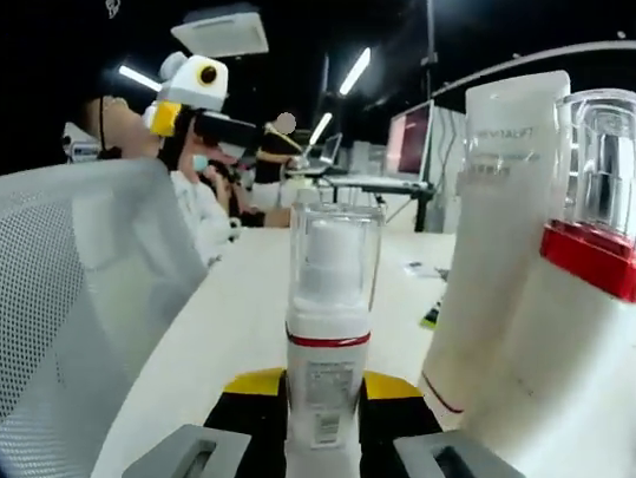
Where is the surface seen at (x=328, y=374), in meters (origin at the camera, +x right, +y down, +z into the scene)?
(0.004, 0.048, 0.079)

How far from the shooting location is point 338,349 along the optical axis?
0.255 feet

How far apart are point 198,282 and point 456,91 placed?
187.06 inches

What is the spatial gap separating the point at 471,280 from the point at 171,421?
18.0cm

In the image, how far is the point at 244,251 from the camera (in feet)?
1.352

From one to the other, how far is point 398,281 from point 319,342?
27.4 cm

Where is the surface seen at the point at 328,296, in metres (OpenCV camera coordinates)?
(0.003, 0.019, 0.079)

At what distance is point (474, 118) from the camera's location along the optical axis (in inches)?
3.51

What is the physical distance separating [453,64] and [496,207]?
13.069 feet

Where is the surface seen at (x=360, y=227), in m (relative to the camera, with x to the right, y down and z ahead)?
(0.013, -0.004, 0.076)

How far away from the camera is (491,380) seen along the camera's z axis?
0.200 feet

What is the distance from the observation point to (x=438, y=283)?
320 mm

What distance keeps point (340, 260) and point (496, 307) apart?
0.212 feet

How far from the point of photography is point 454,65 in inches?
100.50

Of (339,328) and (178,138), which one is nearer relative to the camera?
(339,328)

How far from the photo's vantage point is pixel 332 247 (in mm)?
77

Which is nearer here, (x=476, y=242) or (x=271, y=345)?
(x=476, y=242)

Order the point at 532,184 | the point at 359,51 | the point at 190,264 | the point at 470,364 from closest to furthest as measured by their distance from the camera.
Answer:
the point at 532,184 → the point at 470,364 → the point at 190,264 → the point at 359,51

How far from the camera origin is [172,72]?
0.657 ft

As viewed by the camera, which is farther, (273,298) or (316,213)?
(273,298)

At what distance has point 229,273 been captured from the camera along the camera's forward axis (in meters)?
0.322

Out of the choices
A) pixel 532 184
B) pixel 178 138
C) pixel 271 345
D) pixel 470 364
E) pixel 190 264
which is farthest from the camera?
pixel 190 264

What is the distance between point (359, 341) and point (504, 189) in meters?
0.080
